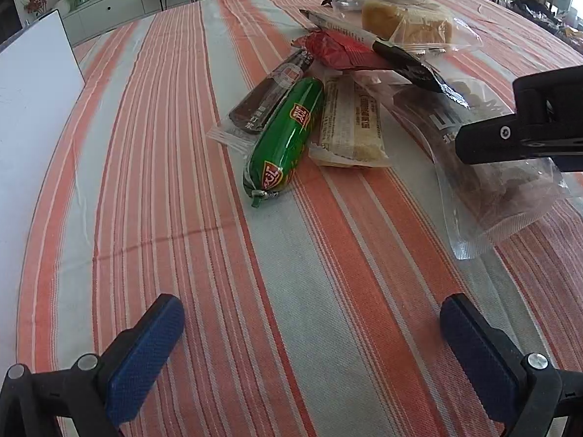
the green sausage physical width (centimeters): 2.2
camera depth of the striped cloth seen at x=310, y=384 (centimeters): 9.7
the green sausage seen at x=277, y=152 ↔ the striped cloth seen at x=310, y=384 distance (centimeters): 10.0
